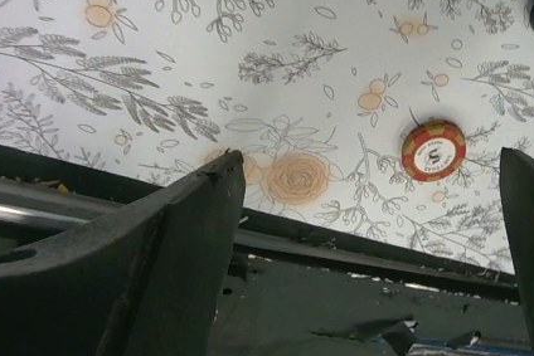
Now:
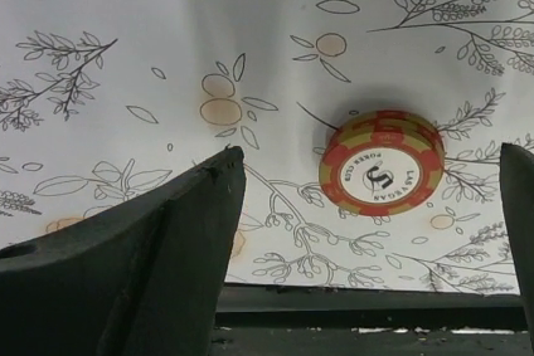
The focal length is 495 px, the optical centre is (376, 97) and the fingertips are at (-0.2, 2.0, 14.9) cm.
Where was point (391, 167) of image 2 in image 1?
[442, 151]
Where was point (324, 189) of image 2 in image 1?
[403, 157]
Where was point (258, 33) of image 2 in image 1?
[414, 65]
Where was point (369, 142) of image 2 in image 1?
[441, 134]
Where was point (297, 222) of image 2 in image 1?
[364, 180]
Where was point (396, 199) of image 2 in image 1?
[434, 171]
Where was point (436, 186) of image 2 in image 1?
[455, 169]
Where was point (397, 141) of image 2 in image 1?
[453, 137]
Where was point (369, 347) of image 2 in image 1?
[347, 292]
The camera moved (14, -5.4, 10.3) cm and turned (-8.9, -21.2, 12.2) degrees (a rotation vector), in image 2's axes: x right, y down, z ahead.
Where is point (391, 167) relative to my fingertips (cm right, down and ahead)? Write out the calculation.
Match in image 1: (442, 151)
Lens distortion: small
With the camera's turn undone = (442, 151) rotated by (8.9, 21.2, -12.2) degrees = (650, 37)
Disparity in x = 650 - 391 = 259 px
Pixels from centre = 650 - 376 = 274 px
Depth = (focal length * move right - pixels from centre * move ahead) / disparity = (495 * 14 - 274 * 10.3) / 259 = (6930 - 2822.2) / 259 = 4107.8 / 259 = 15.9 cm
Right of the camera = (x - centre x) * depth / focal length = (391 - 376) * 15.9 / 495 = 0.5 cm
Down from the camera = (y - centre y) * depth / focal length = (167 - 97) * 15.9 / 495 = 2.2 cm
From the fingertips = (right, down, depth) - fingertips = (0.5, 2.2, 15.9) - (-0.2, 2.0, 14.9) = (0.7, 0.2, 1.0) cm
Between the fingers? yes
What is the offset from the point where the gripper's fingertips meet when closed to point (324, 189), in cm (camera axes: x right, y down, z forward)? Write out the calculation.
Match in image 1: (403, 157)
Lens distortion: small
With the camera's turn undone = (403, 157) rotated by (8.9, 21.2, -12.2) degrees = (603, 53)
Disparity in x = 603 - 324 = 279 px
Pixels from centre = 603 - 376 = 227 px
Depth = (focal length * move right - pixels from centre * move ahead) / disparity = (495 * 14 - 227 * 10.3) / 279 = (6930 - 2338.1) / 279 = 4591.9 / 279 = 16.5 cm
Right of the camera = (x - centre x) * depth / focal length = (324 - 376) * 16.5 / 495 = -1.7 cm
Down from the camera = (y - centre y) * depth / focal length = (189 - 97) * 16.5 / 495 = 3.1 cm
From the fingertips = (right, down, depth) - fingertips = (-1.7, 3.1, 16.5) - (-0.2, 2.0, 14.9) = (-1.5, 1.1, 1.6) cm
Between the fingers? no
